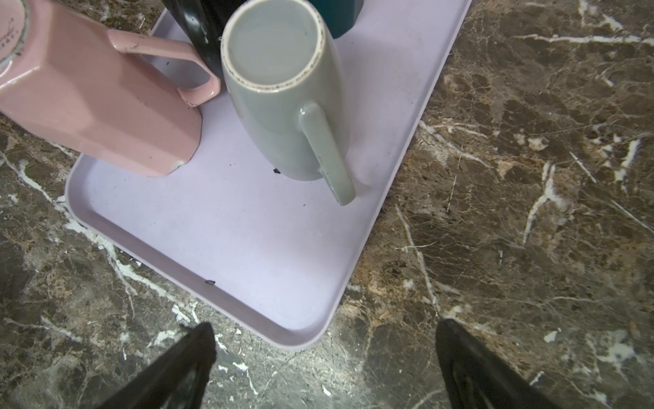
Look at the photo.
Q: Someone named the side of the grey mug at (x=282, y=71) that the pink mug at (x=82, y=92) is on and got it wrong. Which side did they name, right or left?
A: Right.
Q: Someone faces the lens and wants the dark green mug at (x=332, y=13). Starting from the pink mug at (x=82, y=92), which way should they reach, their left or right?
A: Left.
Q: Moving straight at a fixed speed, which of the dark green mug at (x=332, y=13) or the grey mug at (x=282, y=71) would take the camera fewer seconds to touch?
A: The grey mug.
